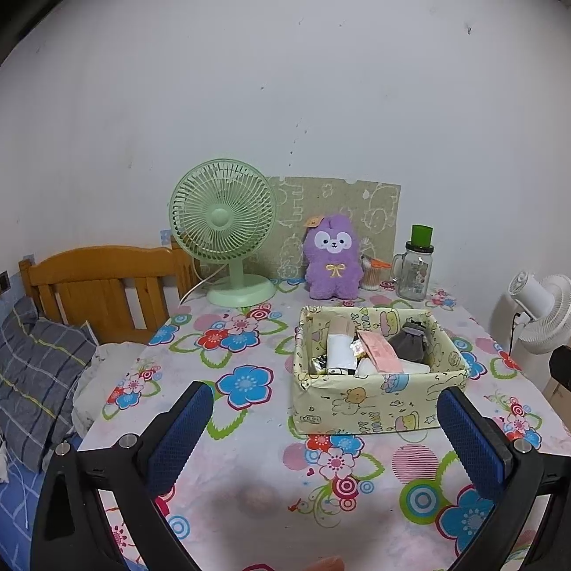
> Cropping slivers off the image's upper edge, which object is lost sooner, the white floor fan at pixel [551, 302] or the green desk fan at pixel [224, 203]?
the green desk fan
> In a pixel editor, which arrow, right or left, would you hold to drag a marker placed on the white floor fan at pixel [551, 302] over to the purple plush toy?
left
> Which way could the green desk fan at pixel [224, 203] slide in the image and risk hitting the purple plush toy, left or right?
right
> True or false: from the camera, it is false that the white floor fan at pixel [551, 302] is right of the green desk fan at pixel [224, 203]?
false
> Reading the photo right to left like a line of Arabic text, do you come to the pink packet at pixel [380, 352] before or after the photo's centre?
before
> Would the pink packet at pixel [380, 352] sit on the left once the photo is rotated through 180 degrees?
yes
